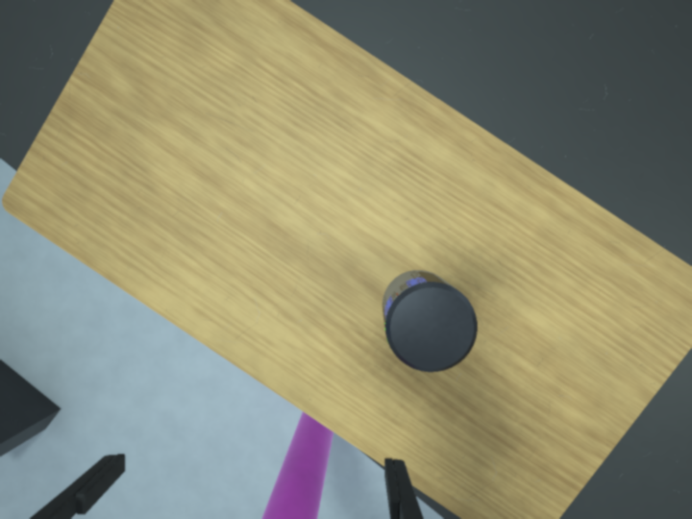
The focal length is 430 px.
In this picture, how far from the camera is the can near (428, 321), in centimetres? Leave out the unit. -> 34.4
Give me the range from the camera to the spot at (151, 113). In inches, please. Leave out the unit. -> 18.0
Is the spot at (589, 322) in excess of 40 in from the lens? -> Nope
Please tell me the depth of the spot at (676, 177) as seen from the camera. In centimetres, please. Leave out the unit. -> 43.1
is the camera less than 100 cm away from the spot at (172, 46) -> Yep
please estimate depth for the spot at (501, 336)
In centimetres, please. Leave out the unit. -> 45.1
